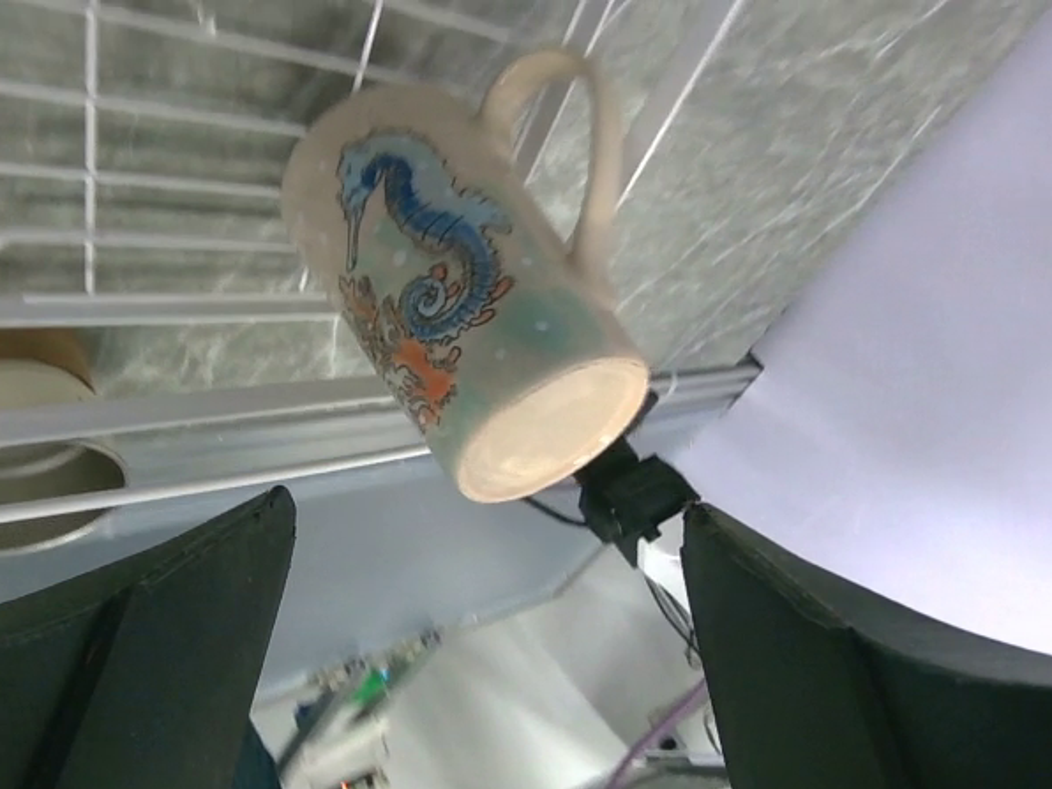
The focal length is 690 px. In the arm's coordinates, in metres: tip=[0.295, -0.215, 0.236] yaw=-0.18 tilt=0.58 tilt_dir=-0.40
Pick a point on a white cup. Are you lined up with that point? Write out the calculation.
White cup: at (465, 336)
Going straight down, the gripper lands at: (182, 44)
Error right in the picture ≈ 0.029 m
Error up in the picture ≈ -0.026 m
Picture right, in the arm's axes = (cos(yaw), sin(yaw)) = (cos(-0.18), sin(-0.18)) = (0.984, -0.179)
Picture up, in the arm's axes = (-sin(yaw), cos(yaw)) = (0.179, 0.984)
Move = error right × picture right + error up × picture up = 0.029 × (0.984, -0.179) + (-0.026) × (0.179, 0.984) = (0.024, -0.031) m
New position = tip + move = (0.295, -0.215) + (0.024, -0.031) = (0.319, -0.246) m
Distance to move = √(0.024² + (-0.031)²) = 0.039 m
Lined up (within 0.02 m)? 0.039 ≥ 0.02, so no
